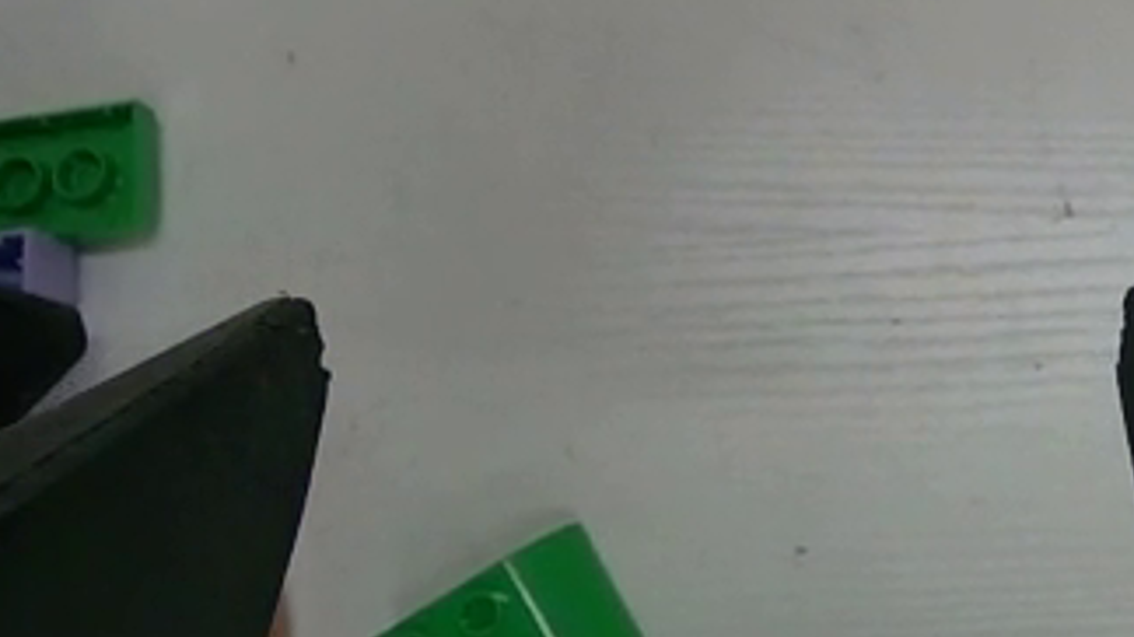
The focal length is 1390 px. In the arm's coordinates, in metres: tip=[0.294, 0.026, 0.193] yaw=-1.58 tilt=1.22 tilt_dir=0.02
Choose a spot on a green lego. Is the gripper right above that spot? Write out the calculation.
Green lego: pixel (537, 624)
Going straight down, the gripper lands at: (794, 490)
Error right in the image ≈ -0.053 m
Error up in the image ≈ -0.028 m
Image right, in the arm's axes = (cos(yaw), sin(yaw)) = (cos(-1.58), sin(-1.58)) = (-0.009, -1.000)
Image up, in the arm's axes = (-sin(yaw), cos(yaw)) = (1.000, -0.009)
Move = error right × image right + error up × image up = -0.053 × (-0.009, -1.000) + (-0.028) × (1.000, -0.009) = (-0.028, 0.053) m
Goal = tip + move = (0.294, 0.026) + (-0.028, 0.053) = (0.266, 0.079) m
Distance to move = √((-0.028)² + 0.053²) = 0.060 m
Lined up (within 0.02 m)? 0.060 ≥ 0.02, so no
